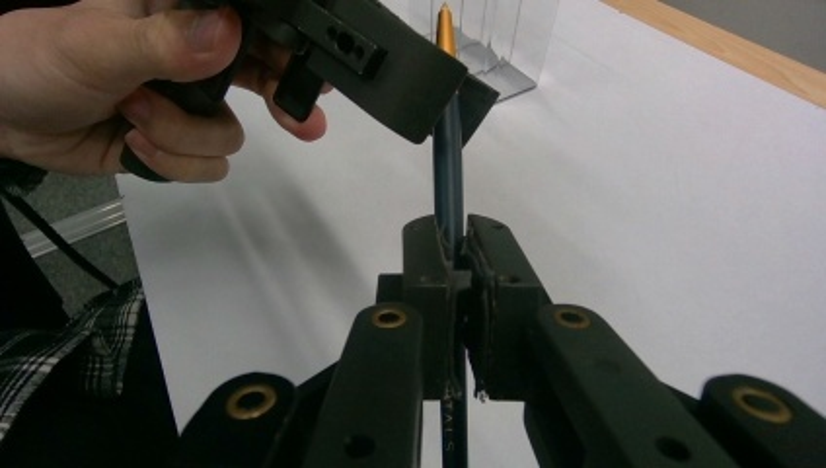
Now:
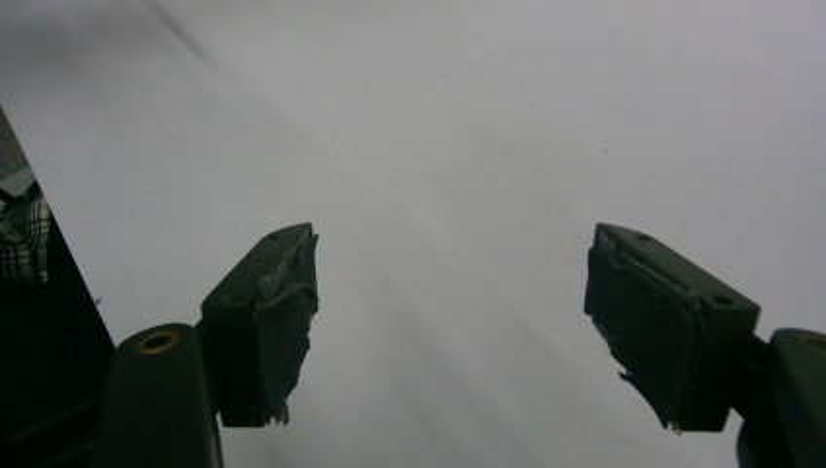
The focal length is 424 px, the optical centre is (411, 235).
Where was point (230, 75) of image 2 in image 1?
[342, 232]
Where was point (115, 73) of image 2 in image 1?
[234, 212]
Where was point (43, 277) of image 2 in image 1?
[119, 389]
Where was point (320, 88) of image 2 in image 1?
hidden
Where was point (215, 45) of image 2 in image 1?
[329, 196]
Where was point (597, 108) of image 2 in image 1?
[712, 332]
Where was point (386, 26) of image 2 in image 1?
[494, 201]
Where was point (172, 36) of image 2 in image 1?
[289, 179]
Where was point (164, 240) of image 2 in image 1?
hidden
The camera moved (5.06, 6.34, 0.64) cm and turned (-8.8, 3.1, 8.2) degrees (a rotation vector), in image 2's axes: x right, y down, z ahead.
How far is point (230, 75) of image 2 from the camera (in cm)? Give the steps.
Same point in image 1: (342, 232)
Lens distortion: small
With the camera's turn undone = (342, 232) rotated by (8.8, -3.1, -8.2) degrees = (313, 178)
Parallax in y = 178 - 75 = 103 px
Pixels from centre = 178 - 235 = -57 px
Depth = (focal length * move down - pixels from centre * move ahead) / parallax = (424 * 6.34 - (-57) * 0.64) / 103 = (2688.16 - (-36.48)) / 103 = 2724.64 / 103 = 26.5 cm
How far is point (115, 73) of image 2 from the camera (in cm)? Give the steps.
Same point in image 1: (234, 212)
Lens distortion: small
With the camera's turn undone = (234, 212) rotated by (8.8, -3.1, -8.2) degrees = (197, 173)
Parallax in y = 173 - 73 = 100 px
Pixels from centre = 173 - 235 = -62 px
Depth = (focal length * move down - pixels from centre * move ahead) / parallax = (424 * 6.34 - (-62) * 0.64) / 100 = (2688.16 - (-39.68)) / 100 = 2727.84 / 100 = 27.3 cm
